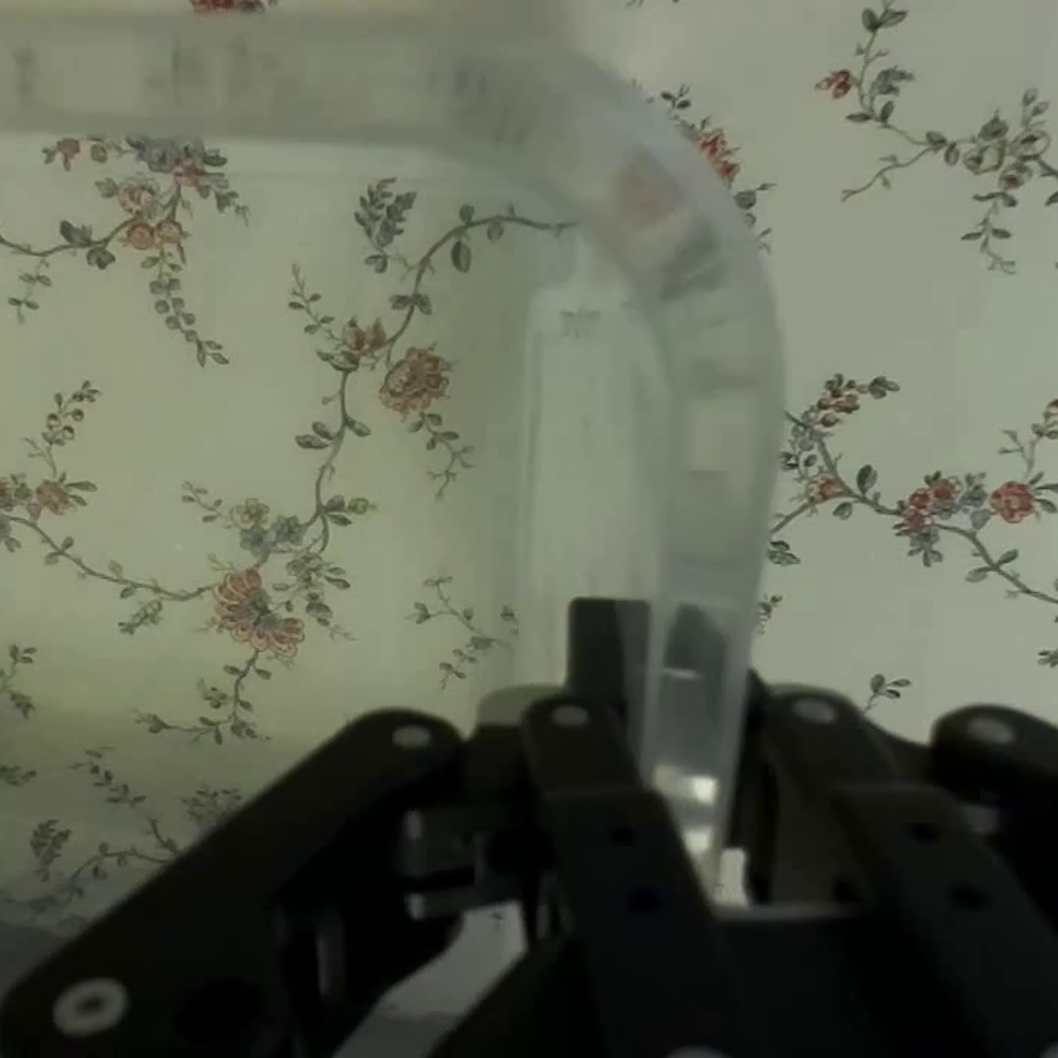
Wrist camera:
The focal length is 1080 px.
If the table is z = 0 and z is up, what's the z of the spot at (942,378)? Measured up from the table, the spot at (942,378) is at 0 millimetres.
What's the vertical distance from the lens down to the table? The camera is 374 millimetres above the table.
